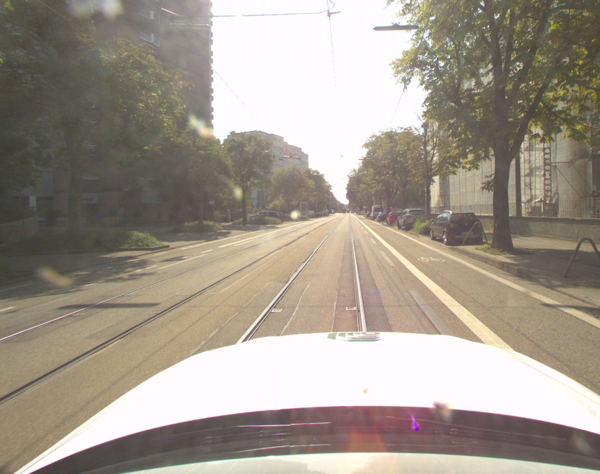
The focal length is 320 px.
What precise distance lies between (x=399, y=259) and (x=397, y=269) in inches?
70.3

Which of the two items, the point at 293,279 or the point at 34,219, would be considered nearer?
the point at 293,279

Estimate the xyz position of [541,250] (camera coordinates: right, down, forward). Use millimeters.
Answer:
(7944, 477, 9617)

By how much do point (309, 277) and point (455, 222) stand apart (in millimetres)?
8812

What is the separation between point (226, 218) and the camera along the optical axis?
44.6 metres

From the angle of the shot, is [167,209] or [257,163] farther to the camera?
[167,209]

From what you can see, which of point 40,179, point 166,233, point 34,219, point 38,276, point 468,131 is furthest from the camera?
point 34,219

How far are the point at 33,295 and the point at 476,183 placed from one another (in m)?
42.3

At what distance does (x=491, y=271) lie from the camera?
7809 mm

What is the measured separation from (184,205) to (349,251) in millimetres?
30012

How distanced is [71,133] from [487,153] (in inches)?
715

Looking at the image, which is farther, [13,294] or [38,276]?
[38,276]

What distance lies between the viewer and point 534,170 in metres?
20.8

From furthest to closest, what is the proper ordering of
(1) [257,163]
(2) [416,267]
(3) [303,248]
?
(1) [257,163], (3) [303,248], (2) [416,267]

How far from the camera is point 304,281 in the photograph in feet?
23.8

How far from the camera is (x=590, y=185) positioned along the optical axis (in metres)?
17.3

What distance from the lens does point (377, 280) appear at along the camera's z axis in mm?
6847

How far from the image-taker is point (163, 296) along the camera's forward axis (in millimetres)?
6641

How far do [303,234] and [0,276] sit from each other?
14.4m

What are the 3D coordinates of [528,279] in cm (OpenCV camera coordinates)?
(527, 98, 686)

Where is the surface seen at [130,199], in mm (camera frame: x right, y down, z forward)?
(-18803, -4375, 40245)

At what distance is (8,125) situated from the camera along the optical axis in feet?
42.1

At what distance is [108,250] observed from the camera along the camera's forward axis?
14.9m
